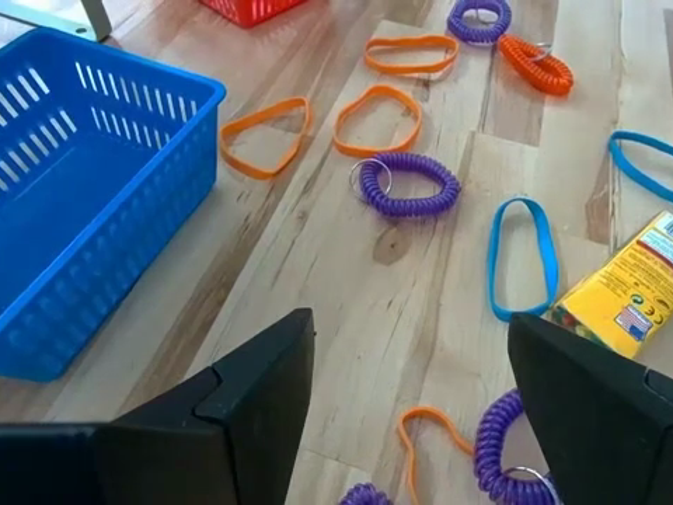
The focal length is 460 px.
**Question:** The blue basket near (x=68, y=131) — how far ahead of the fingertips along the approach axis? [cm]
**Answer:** 16.3 cm forward.

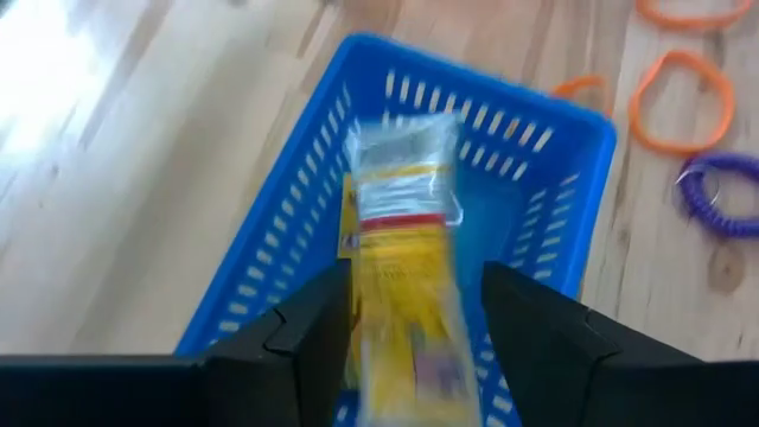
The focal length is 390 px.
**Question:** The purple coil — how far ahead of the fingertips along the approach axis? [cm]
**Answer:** 7.3 cm forward.

